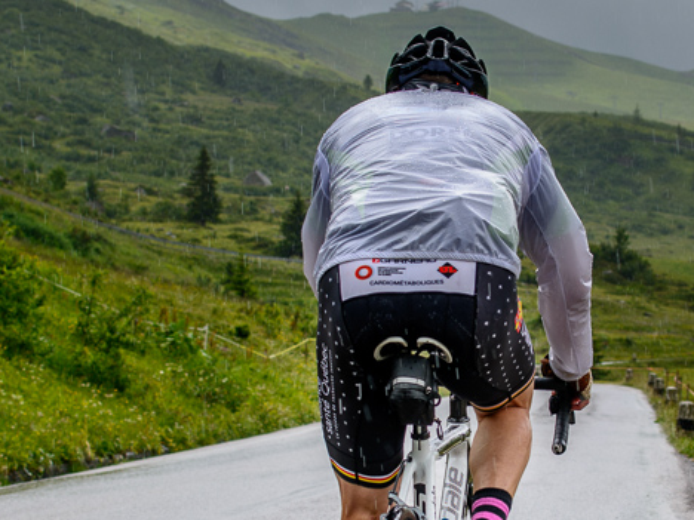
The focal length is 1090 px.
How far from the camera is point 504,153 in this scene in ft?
9.94

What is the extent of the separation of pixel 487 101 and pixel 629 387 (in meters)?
45.9

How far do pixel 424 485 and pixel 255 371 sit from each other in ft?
59.5

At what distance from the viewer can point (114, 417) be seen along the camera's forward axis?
1310cm

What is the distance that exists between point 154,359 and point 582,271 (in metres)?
14.7

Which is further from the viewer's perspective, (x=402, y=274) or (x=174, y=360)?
(x=174, y=360)

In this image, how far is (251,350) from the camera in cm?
2547

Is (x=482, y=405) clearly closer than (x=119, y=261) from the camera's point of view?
Yes

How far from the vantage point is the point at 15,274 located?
15132 mm

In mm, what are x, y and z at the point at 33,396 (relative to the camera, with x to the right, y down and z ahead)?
(-3424, 1509, 12588)

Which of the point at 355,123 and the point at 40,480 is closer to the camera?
the point at 355,123

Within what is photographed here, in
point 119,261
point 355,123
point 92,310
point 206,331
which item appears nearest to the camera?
point 355,123

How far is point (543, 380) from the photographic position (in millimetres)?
3479

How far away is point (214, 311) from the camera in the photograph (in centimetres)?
3438

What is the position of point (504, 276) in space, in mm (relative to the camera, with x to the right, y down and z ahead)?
(405, 42, 2756)

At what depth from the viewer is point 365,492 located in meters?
2.99

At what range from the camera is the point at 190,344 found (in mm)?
18267

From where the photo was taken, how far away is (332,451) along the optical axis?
307cm

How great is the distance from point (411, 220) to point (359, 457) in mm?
686

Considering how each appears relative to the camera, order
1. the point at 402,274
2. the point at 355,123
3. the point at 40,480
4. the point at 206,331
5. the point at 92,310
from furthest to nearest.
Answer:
the point at 206,331, the point at 92,310, the point at 40,480, the point at 355,123, the point at 402,274

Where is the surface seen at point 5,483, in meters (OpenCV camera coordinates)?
(-2.82, 1.87, 9.53)

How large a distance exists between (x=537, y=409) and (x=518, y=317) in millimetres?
20232

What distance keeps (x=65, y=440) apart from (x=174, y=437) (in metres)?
2.82
